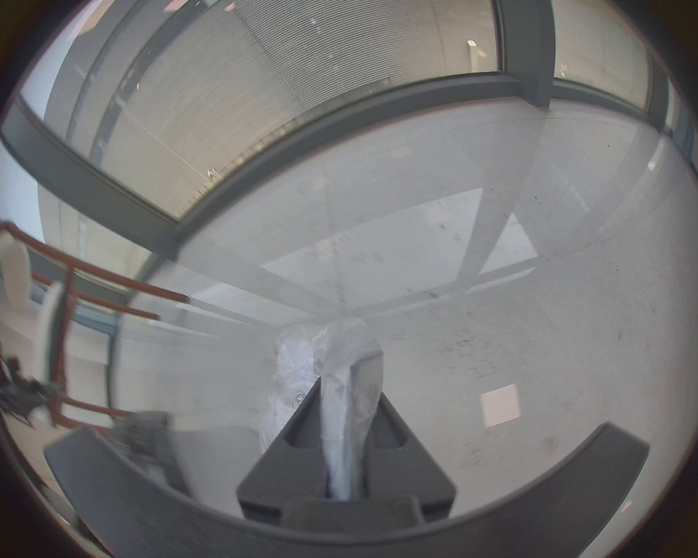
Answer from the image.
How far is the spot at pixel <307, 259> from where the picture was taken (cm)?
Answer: Approximately 35.5cm.
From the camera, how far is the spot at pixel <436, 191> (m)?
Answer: Approximately 0.296m.
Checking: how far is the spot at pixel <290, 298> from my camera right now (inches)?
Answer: Approximately 13.4in.
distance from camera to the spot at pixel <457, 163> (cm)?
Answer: Approximately 29.9cm.
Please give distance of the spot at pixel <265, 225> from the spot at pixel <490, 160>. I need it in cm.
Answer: Approximately 52.7cm.
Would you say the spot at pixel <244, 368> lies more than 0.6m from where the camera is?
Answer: No.
